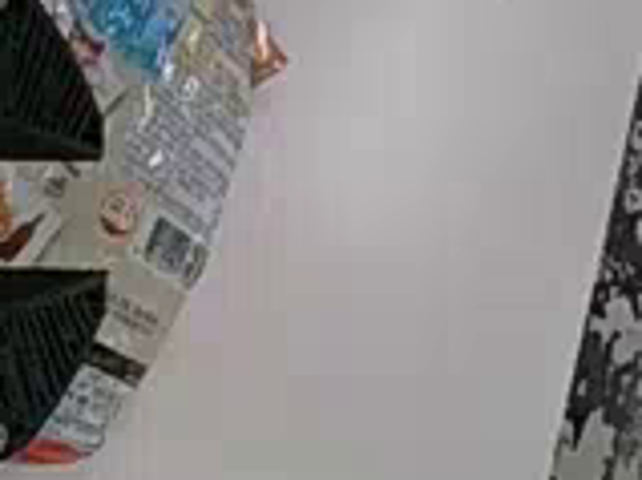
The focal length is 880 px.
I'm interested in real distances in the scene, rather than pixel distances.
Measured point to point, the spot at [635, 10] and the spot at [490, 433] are 319 millimeters apart.
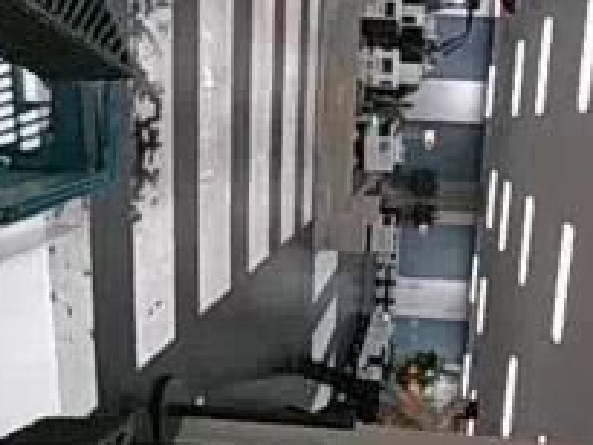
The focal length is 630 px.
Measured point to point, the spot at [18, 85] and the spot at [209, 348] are 3266 millimeters apart.
